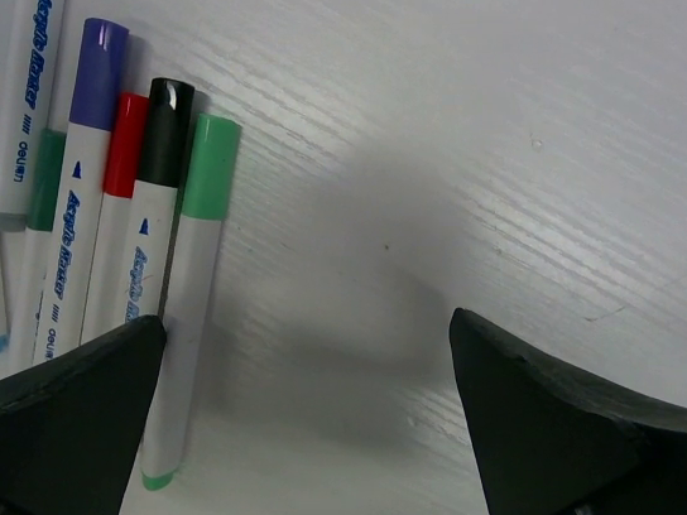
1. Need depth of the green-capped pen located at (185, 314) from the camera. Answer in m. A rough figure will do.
Depth: 0.15 m.
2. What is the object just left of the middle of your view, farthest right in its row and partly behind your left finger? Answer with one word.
Marker
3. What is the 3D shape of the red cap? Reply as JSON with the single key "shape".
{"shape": "cylinder"}
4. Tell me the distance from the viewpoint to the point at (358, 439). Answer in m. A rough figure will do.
Estimated at 0.16 m.
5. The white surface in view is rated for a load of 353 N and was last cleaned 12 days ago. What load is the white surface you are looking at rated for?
353 N
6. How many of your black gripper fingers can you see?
I can see two black gripper fingers.
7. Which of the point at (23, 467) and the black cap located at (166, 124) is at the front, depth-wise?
The point at (23, 467), I think.
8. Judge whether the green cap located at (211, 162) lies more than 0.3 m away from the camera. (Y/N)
N
